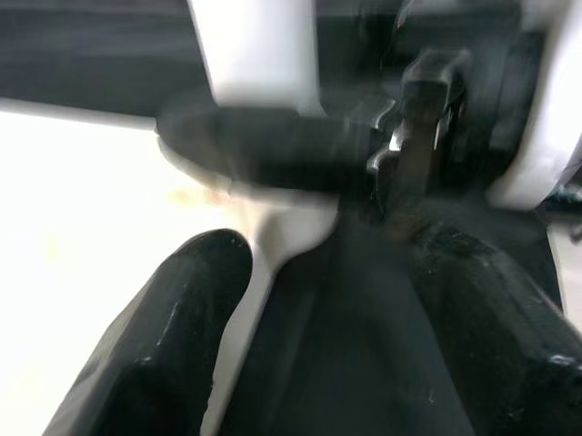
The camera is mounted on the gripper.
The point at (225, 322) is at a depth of 8.9 cm.
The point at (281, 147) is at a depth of 8.3 cm.
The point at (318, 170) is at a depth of 8.2 cm.
